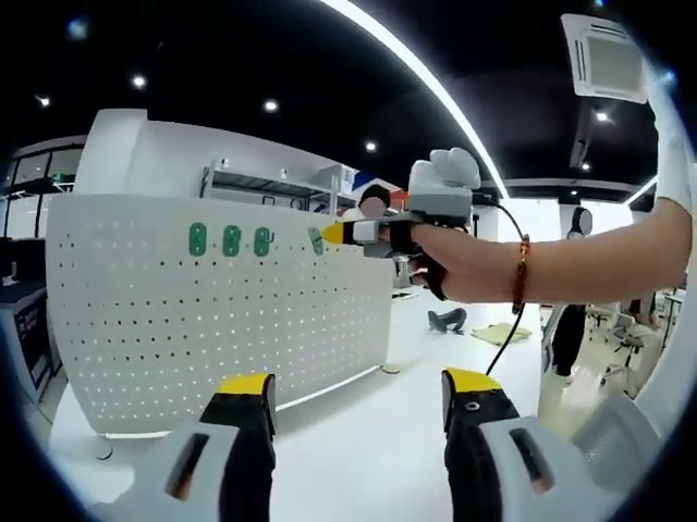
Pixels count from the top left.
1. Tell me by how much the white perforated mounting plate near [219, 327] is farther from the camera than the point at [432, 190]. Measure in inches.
3.4
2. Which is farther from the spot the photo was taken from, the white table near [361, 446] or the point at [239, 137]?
point at [239, 137]
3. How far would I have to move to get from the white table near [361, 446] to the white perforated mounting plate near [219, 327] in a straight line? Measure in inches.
11.4
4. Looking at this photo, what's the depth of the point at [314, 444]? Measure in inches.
11.2
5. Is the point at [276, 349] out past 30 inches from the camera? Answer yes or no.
No
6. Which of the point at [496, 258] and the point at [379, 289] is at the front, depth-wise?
point at [496, 258]
